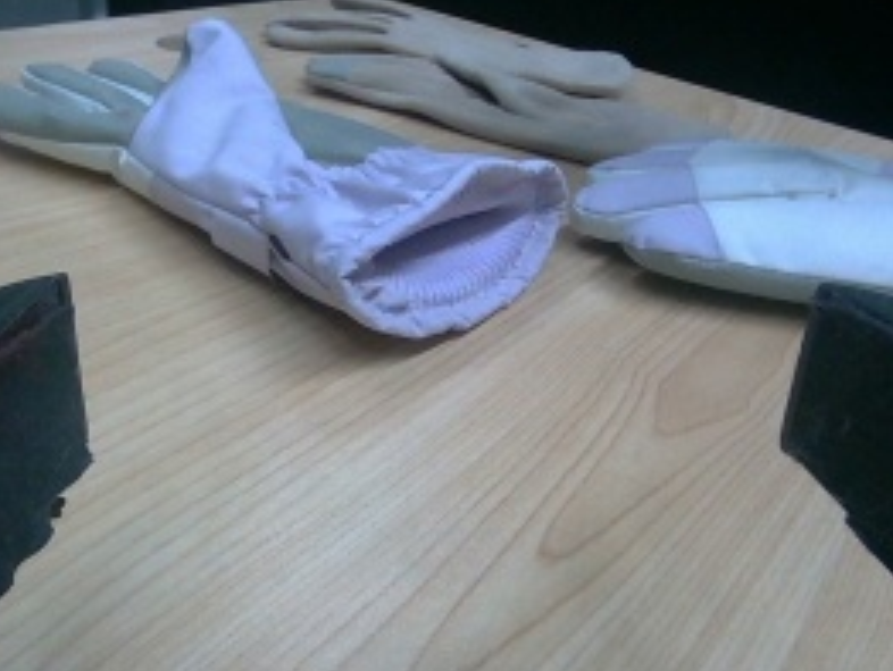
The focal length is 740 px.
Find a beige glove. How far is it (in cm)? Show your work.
Location: (373, 25)
Edge pixels: (300, 16), (633, 70)
Size in pixels = √((633 − 300)² + (70 − 16)²) = 337 px
Real size ≈ 23.2 cm
Distance from the camera = focal length × real size / size in pixels = 740 × 23.2 / 337 = 50.9 cm
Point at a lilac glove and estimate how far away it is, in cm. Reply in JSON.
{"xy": [758, 219], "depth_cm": 24.7}
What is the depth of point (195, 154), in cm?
25.9
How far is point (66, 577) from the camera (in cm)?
14.4
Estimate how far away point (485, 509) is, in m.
0.170
